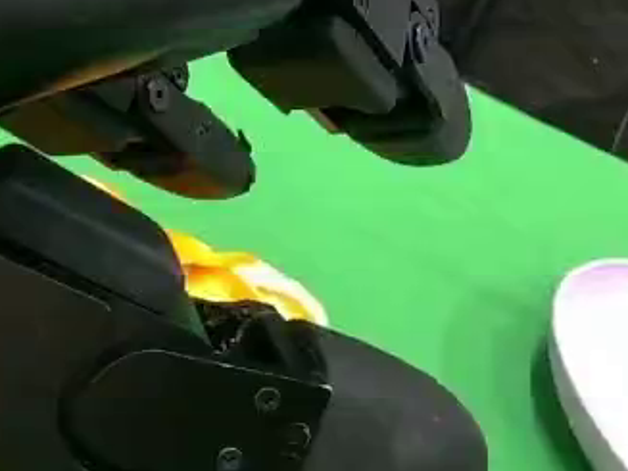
<question>Work out how far point (246, 216) is from the camera's viewpoint. In m, please.</question>
<answer>0.311 m.</answer>
<question>Depth of point (509, 268) from the viewer (m)?</question>
<answer>0.353 m.</answer>
<question>Tell me the distance from the viewpoint to point (267, 122). In m, please.</question>
<answer>0.394 m.</answer>
<question>So which is further, point (456, 298) or point (467, 220)?</question>
<answer>Point (467, 220).</answer>
<question>Point (502, 300) vs point (627, 85), which is nearer the lens?</question>
<answer>Point (502, 300).</answer>
